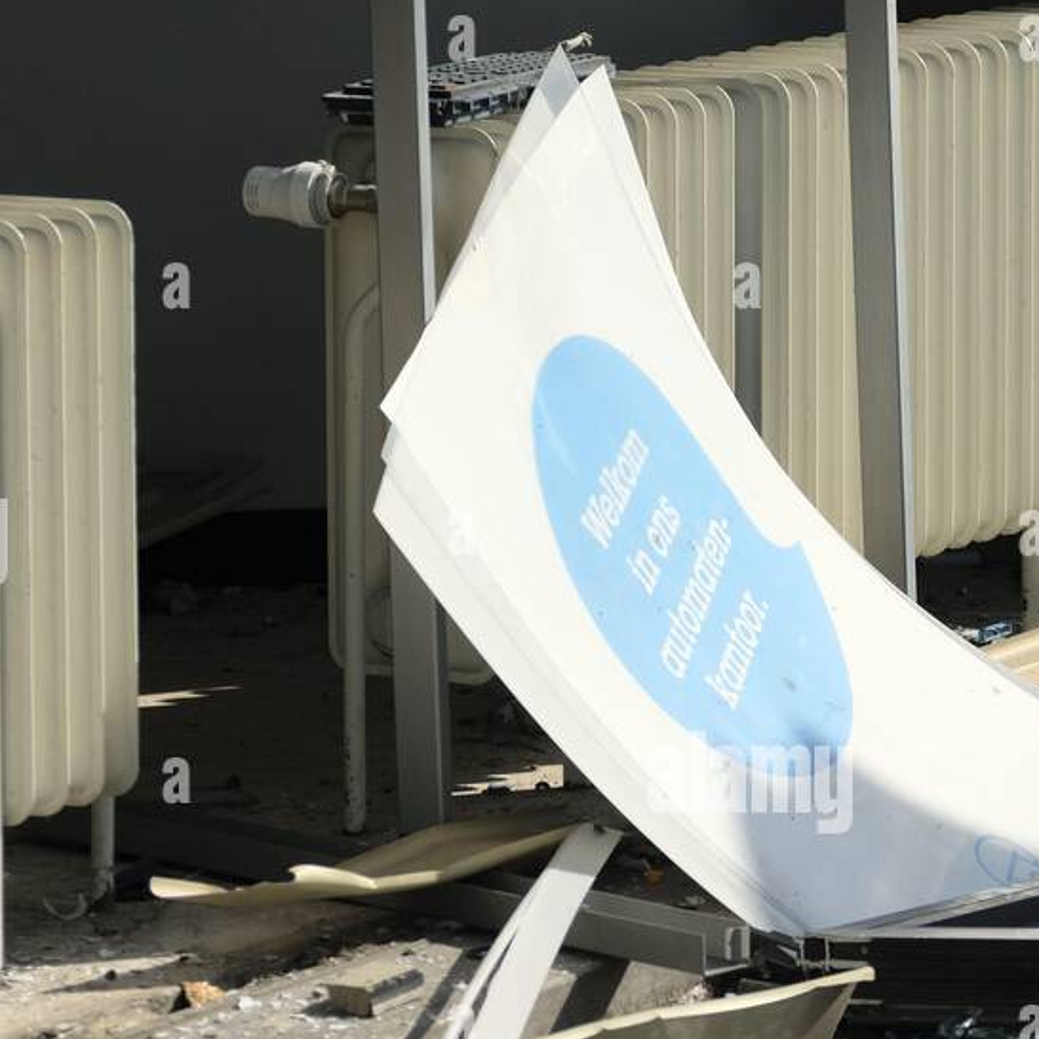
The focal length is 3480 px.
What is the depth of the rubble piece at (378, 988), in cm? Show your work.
Endpoints: (318, 1007), (426, 981)
True size ≈ 16.2 cm
Size in the image = √((426 − 318)² + (1007 − 981)²) = 111 px
Depth = focal length × true size / size in the image = 3480 × 16.2 / 111 = 507.9 cm
